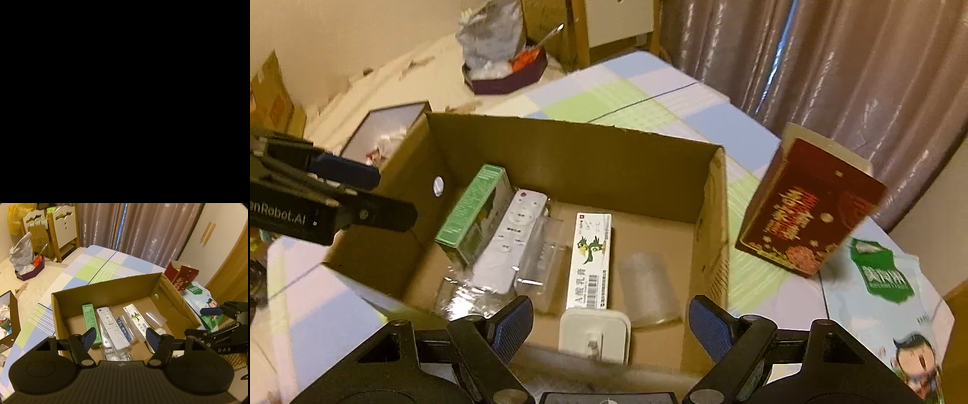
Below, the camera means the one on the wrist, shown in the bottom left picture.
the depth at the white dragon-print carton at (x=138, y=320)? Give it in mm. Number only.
352
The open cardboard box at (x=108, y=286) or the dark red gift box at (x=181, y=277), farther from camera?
dark red gift box
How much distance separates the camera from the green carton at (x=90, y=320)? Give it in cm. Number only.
29.1
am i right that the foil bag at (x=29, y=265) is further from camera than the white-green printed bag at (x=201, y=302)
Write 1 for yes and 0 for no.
1
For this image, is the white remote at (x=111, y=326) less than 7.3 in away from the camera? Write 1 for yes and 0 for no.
0
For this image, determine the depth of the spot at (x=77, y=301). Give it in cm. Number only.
29.4
